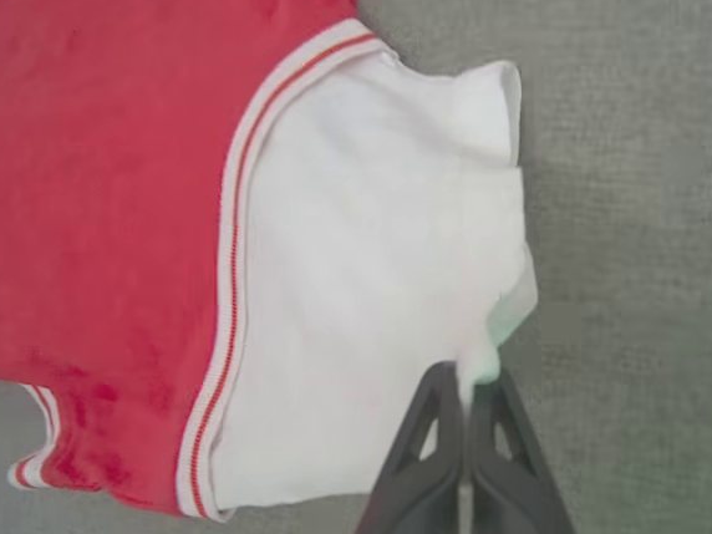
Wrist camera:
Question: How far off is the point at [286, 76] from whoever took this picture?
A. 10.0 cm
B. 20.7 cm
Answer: B. 20.7 cm

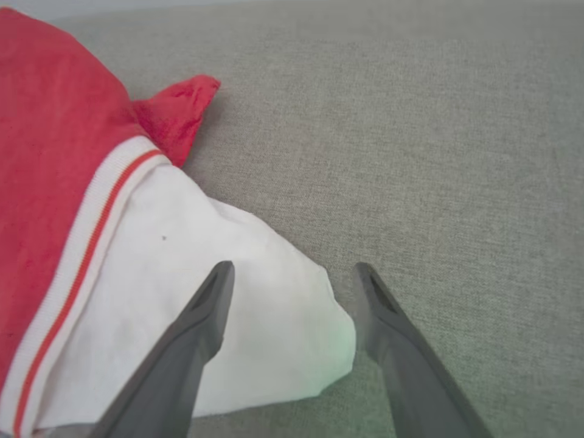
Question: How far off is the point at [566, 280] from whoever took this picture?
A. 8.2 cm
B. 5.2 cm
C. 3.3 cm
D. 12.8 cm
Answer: D. 12.8 cm

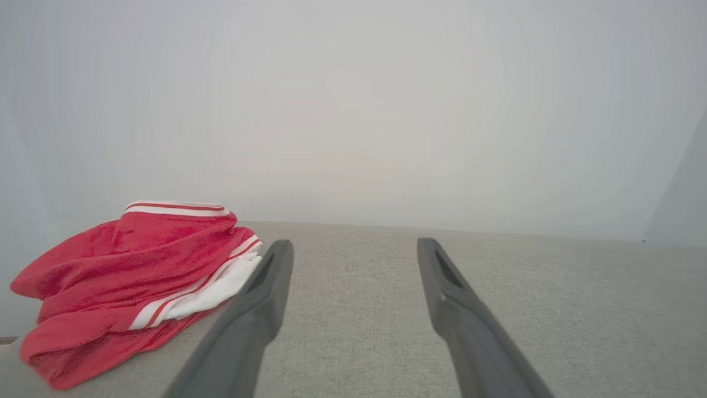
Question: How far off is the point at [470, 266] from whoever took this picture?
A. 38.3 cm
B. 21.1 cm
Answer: A. 38.3 cm

